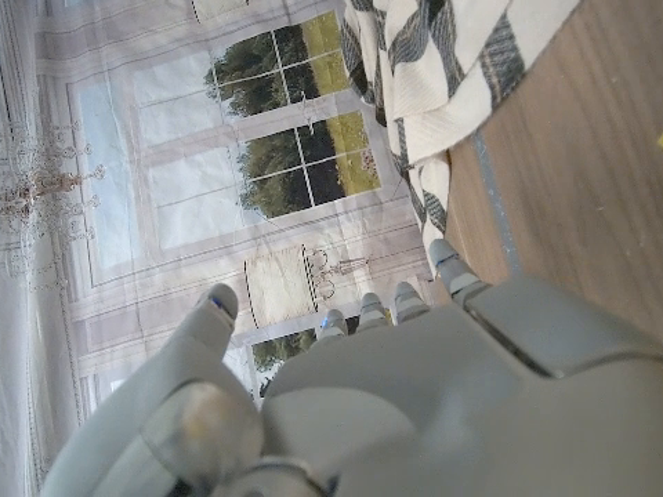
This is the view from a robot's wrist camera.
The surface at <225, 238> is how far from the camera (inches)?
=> 21.5 inches
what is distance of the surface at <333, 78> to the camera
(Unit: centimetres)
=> 59.1 centimetres
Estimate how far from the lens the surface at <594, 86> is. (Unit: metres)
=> 0.142 metres
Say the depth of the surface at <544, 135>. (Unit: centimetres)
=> 18.0 centimetres
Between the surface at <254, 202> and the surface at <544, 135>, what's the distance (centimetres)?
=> 45.7 centimetres
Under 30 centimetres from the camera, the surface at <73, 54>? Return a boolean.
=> false
